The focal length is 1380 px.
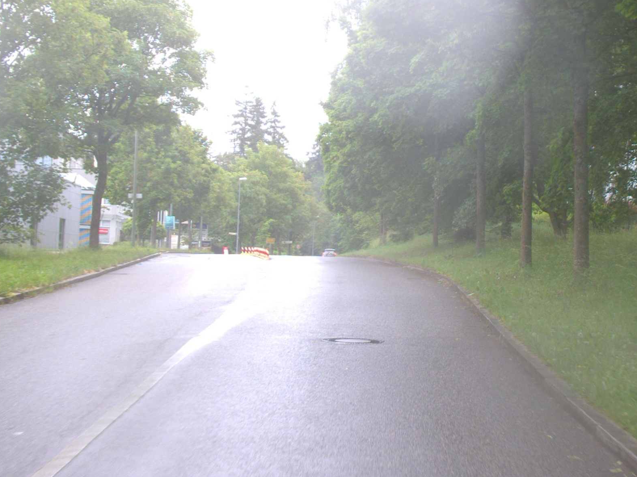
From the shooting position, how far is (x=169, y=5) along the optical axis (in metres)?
51.3

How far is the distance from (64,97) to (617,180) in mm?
18822

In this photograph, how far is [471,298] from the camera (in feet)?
84.4

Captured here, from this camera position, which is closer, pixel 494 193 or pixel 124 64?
pixel 494 193

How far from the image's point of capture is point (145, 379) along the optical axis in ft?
40.4

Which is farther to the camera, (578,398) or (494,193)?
(494,193)

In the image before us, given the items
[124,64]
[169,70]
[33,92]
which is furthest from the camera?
[169,70]

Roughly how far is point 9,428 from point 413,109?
38266 millimetres

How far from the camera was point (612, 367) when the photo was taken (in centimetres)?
1241

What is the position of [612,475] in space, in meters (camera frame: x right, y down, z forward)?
(1.72, 1.38, 8.07)

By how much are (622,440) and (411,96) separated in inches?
1319

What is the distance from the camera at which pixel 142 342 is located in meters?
16.0

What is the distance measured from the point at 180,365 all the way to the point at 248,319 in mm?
6022

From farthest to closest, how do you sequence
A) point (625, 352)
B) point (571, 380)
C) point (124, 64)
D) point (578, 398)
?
point (124, 64), point (625, 352), point (571, 380), point (578, 398)

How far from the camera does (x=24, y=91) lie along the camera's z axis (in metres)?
38.2

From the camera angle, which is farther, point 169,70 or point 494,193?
point 169,70

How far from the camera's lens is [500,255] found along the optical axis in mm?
39933

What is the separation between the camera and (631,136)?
32256mm

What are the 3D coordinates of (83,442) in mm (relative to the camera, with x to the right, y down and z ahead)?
(-1527, 1316, 9022)

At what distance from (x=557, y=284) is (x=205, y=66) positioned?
28.3m

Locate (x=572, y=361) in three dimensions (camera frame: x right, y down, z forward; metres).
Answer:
(2.36, 1.14, 12.83)

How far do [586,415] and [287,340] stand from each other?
5.91 m

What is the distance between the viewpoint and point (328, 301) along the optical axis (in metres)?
23.8
